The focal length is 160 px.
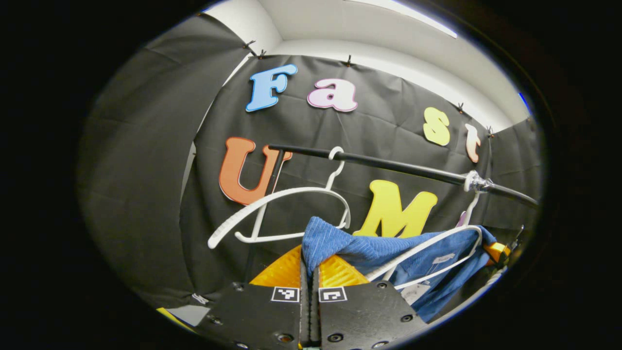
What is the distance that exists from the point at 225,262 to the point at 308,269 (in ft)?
2.511

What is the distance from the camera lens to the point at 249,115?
1.961 feet

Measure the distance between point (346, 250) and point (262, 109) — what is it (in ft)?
2.224

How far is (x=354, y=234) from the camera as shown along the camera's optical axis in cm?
53.7

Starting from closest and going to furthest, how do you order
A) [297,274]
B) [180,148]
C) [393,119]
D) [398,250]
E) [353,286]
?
1. [353,286]
2. [297,274]
3. [398,250]
4. [180,148]
5. [393,119]

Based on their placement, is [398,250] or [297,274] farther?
[398,250]

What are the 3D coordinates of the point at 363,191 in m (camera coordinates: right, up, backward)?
(0.198, -0.051, -0.551)

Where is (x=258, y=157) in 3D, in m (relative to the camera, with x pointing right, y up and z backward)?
(-0.208, 0.100, -0.597)

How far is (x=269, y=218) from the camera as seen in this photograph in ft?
1.840

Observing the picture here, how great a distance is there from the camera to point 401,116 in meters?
0.563

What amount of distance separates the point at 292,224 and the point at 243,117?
55.2 cm

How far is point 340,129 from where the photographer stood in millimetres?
590

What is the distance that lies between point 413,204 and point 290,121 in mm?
637

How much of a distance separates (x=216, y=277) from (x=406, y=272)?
94.3 cm

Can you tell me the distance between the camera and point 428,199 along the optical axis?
0.512m

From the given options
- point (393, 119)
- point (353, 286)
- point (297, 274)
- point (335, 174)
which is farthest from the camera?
point (393, 119)

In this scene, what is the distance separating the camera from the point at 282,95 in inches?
23.43

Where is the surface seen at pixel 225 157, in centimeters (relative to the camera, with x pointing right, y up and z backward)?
(-36.3, 10.3, -58.8)

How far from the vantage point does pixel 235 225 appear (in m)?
0.576

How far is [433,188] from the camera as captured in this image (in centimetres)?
51.7

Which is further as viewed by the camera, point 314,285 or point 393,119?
point 393,119

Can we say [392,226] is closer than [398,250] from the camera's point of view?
No

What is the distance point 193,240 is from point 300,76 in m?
1.090
